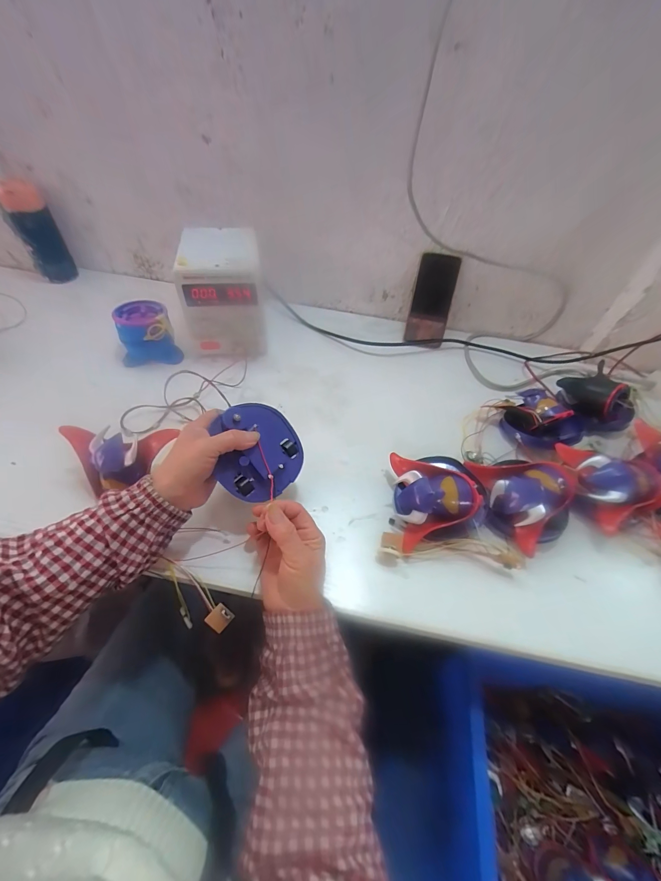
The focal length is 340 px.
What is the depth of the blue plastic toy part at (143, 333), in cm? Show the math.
Edges: (139, 300), (155, 363)
Real size ≈ 11.0 cm
Apparent size = √((155 − 139)² + (363 − 300)²) = 65 px
Depth = focal length × real size ÷ apparent size = 340 × 11.0 ÷ 65 = 57.5 cm
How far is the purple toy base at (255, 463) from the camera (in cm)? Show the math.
Edges: (255, 403), (255, 503)
Real size ≈ 11.5 cm
Apparent size = 503 − 403 = 100 px
Depth = focal length × real size ÷ apparent size = 340 × 11.5 ÷ 100 = 39.1 cm
